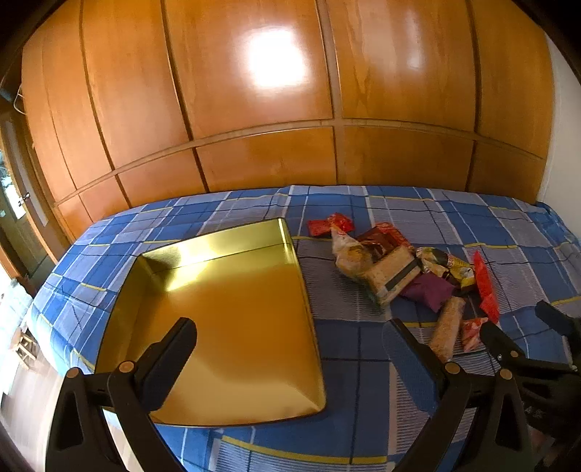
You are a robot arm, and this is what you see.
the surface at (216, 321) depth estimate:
28 cm.
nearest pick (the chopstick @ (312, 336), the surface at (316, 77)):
Not in view.
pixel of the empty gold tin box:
(236, 312)
